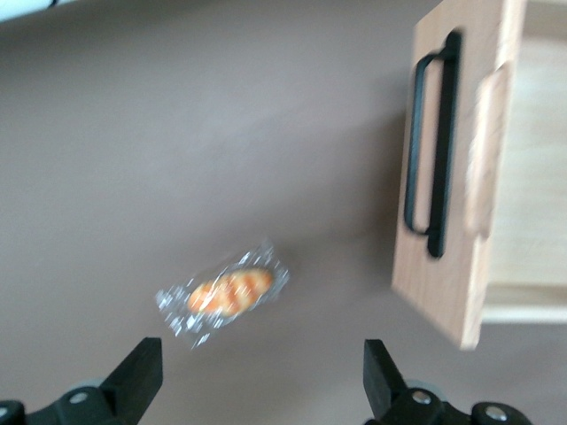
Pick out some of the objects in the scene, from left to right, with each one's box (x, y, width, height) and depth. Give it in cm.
plastic wrapped bread: [156, 241, 133, 107], 52.3 cm
wooden drawer: [393, 0, 174, 349], 27.8 cm

